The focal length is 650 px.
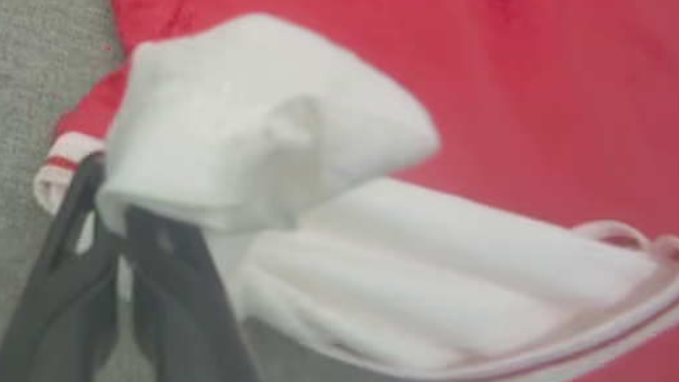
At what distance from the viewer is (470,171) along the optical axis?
0.219 meters

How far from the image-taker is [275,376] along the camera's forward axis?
0.174 m

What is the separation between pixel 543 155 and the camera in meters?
0.245

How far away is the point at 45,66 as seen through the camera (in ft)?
0.504

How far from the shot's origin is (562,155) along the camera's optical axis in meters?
0.250

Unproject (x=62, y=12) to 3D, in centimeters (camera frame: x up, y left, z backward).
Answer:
(4.8, 7.3, -16.0)

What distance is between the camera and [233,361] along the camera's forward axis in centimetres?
7.0

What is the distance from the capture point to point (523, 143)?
23.9 centimetres

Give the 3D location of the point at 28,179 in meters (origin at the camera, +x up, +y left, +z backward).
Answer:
(0.002, 0.074, -0.145)

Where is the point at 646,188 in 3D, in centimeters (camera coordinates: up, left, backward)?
(0.2, -10.7, -27.0)

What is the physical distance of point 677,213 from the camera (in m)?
0.275

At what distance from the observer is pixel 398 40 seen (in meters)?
0.219
